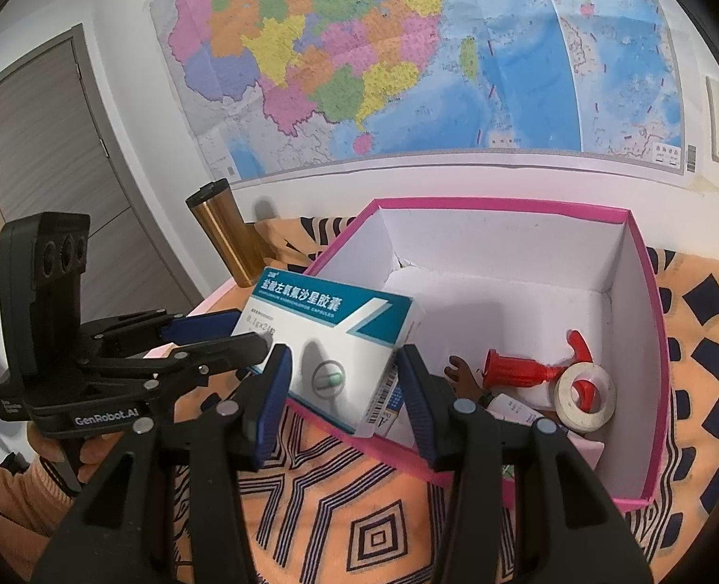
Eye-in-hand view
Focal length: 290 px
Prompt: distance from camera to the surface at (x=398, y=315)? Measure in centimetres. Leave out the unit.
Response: 12.5

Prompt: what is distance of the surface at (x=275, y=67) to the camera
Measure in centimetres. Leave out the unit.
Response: 32.9

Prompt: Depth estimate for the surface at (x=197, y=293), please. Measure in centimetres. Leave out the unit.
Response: 138.0

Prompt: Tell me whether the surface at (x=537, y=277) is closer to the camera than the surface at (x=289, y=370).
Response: no

